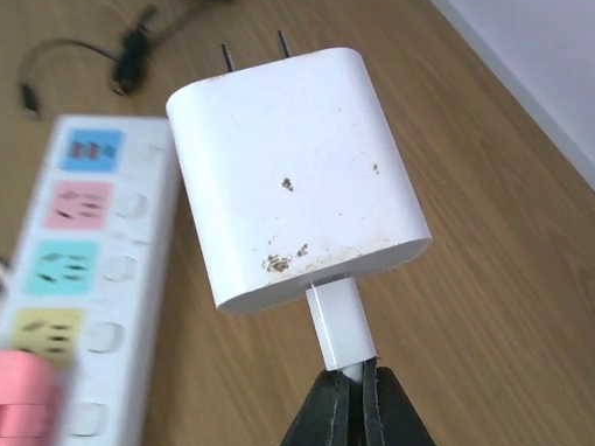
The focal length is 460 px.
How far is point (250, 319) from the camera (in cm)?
29.3
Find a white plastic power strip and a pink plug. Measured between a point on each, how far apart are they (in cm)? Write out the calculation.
White plastic power strip: at (81, 306), depth ≈ 25.5 cm
Pink plug: at (19, 394), depth ≈ 21.5 cm
Offset in the image plane ≈ 3.6 cm
Depth offset = 25.5 - 21.5 = 4.0 cm
Straight-line distance = sqrt(offset in the image plane^2 + depth offset^2) = sqrt(3.6^2 + 4.0^2) = 5.4 cm
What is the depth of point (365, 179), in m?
0.085
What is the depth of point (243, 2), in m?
0.425
